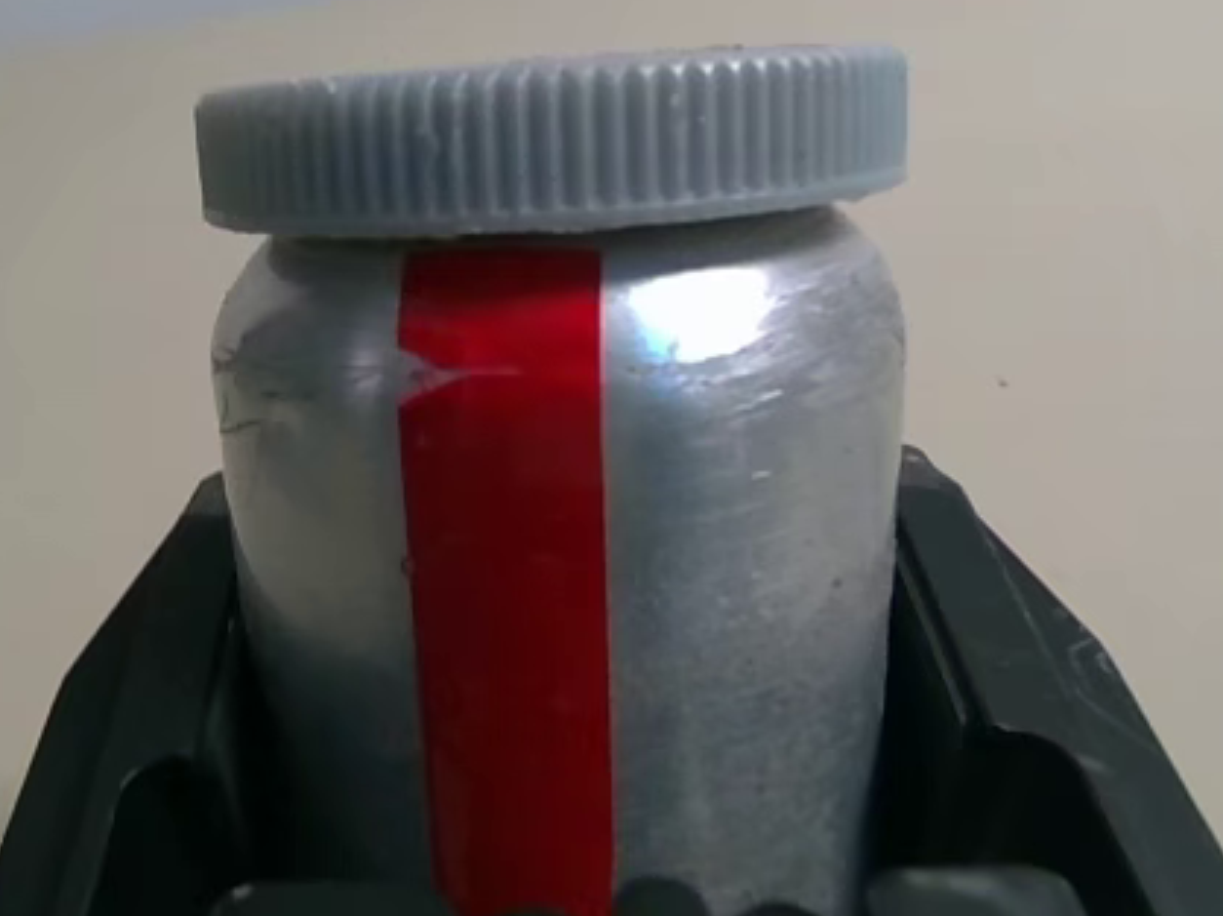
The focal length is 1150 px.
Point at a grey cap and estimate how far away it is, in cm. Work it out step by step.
Location: (668, 136)
Edge pixels: (549, 59), (559, 228)
Apparent span = sqrt((559 - 549)^2 + (228 - 59)^2) = 169 px
Real span ≈ 1.0 cm
Distance = focal length * real span / apparent span = 1150 * 1.0 / 169 = 6.8 cm
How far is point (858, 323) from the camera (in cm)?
7.9
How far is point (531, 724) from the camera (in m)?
0.078
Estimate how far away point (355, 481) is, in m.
0.077
